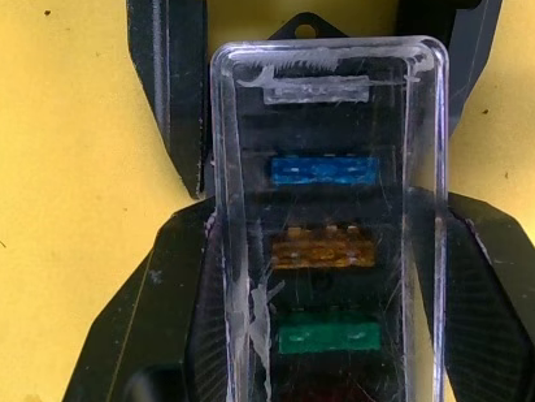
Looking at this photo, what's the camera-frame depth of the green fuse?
about 8.9 centimetres
